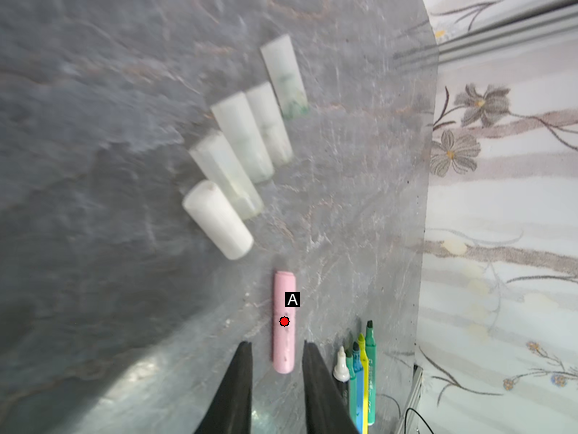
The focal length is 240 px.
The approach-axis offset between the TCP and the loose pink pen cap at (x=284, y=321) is 1.7 inches.
